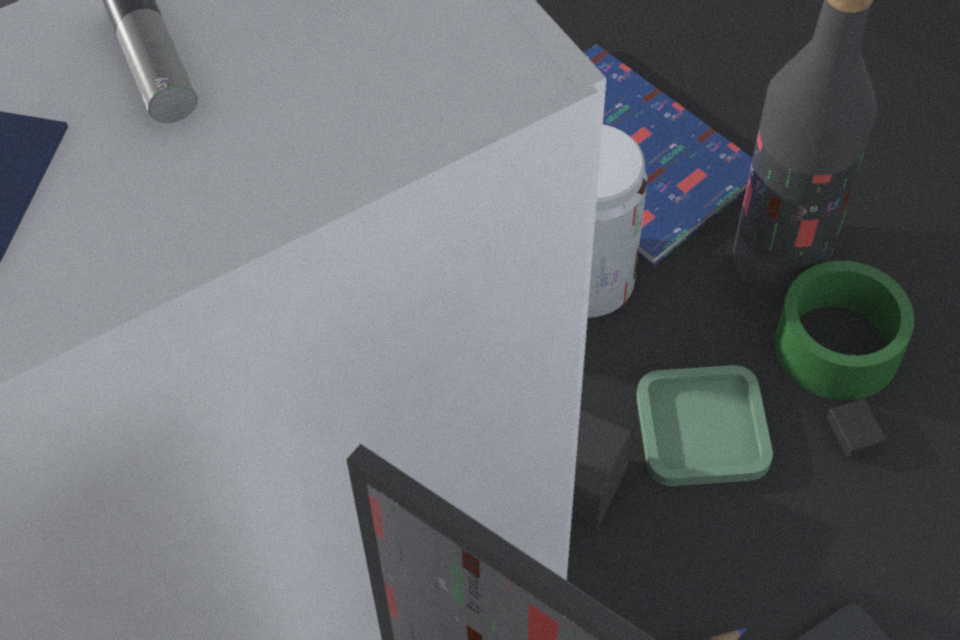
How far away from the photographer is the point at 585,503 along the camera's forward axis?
1011 mm

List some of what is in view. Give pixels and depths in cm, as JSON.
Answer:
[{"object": "block", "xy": [856, 428], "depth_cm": 106.4}, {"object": "tray", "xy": [703, 425], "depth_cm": 108.1}]

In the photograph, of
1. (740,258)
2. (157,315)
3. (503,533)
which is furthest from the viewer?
(740,258)

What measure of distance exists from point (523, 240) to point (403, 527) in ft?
0.415

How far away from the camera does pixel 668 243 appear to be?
1163 mm

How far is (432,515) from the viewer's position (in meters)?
0.503

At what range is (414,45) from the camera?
54.6 centimetres

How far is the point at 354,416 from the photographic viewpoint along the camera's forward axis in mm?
608

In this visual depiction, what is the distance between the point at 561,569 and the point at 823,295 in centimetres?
36.8

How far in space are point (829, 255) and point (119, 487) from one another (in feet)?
2.340

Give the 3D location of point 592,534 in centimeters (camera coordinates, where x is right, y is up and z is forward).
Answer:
(8.0, -15.2, 103.7)

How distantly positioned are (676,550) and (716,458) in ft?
0.260

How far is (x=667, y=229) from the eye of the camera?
1.171 metres

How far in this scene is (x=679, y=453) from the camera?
1068 millimetres

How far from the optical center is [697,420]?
108.3cm

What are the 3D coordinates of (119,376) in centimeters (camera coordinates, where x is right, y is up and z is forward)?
(-12.3, -1.9, 49.9)

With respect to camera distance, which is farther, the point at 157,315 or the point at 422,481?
the point at 422,481

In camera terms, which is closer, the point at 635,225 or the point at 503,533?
the point at 503,533
